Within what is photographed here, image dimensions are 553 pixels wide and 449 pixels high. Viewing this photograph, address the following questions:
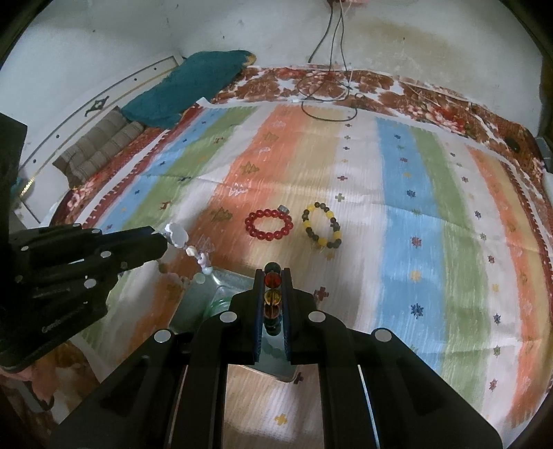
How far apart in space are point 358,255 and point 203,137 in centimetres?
51.6

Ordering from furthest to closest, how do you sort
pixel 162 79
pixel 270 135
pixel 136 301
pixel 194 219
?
1. pixel 162 79
2. pixel 270 135
3. pixel 194 219
4. pixel 136 301

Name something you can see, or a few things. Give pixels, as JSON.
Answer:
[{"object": "multicoloured bead bracelet", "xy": [272, 280]}, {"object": "red bead bracelet", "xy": [269, 225]}, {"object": "clear glass tray", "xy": [221, 287]}]

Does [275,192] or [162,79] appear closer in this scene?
[275,192]

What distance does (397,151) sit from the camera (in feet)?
1.421

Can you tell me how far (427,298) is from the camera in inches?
9.11

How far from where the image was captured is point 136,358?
0.164 ft

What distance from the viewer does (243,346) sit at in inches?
2.61

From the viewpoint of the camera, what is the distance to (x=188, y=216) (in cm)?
36.5

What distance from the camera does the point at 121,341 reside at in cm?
22.0

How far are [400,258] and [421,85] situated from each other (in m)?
0.851

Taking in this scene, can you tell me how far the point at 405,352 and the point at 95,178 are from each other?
80.5 centimetres

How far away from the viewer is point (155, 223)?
368 mm

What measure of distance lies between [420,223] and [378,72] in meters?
0.775

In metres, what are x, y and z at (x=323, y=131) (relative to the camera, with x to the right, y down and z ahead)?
(0.123, -0.243, 0.500)

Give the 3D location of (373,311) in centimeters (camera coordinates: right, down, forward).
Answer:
(12.4, 10.8, 23.5)

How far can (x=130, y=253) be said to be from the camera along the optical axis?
0.349ft

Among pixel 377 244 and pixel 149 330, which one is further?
pixel 377 244
